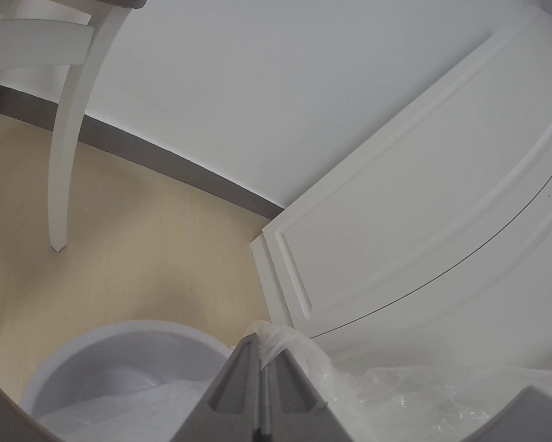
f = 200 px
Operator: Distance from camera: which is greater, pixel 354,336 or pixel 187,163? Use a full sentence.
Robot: For pixel 354,336 versus pixel 187,163, the deeper object is pixel 187,163.
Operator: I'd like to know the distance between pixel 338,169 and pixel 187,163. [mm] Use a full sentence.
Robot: The 3D distance between pixel 338,169 and pixel 187,163 comes to 491 mm.
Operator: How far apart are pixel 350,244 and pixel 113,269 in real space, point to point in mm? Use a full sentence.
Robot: A string stretched from pixel 350,244 to pixel 113,269 would measure 547 mm.
